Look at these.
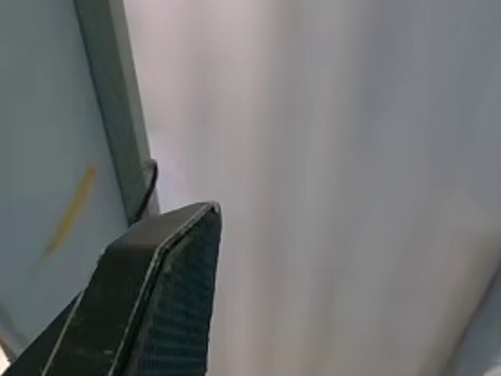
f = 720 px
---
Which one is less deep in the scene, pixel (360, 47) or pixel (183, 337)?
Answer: Pixel (183, 337).
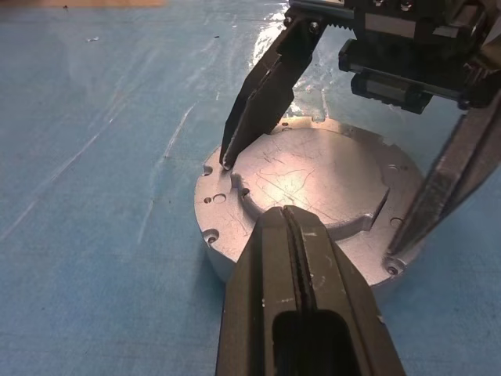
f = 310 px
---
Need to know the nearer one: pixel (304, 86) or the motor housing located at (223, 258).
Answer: The motor housing located at (223, 258).
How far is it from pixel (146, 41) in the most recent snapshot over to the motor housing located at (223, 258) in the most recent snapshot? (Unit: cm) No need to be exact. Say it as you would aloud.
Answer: Thirty-three centimetres.
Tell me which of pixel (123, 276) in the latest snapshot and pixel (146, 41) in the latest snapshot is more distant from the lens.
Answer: Pixel (146, 41) in the latest snapshot.
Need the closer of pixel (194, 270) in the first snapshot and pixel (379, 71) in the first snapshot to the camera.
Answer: Pixel (194, 270) in the first snapshot.
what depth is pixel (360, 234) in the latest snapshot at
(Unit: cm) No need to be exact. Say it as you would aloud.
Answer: Eleven centimetres.
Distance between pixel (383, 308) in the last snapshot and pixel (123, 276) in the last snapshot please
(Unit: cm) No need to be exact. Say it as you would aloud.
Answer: Twelve centimetres.
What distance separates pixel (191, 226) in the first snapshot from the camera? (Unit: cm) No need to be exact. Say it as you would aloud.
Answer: Nine centimetres.
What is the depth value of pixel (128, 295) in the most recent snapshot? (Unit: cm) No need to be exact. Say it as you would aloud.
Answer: Fourteen centimetres.
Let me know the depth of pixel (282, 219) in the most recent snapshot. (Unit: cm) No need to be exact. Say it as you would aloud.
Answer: Ten centimetres.
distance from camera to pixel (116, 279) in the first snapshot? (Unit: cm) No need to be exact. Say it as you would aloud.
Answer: Eight centimetres.
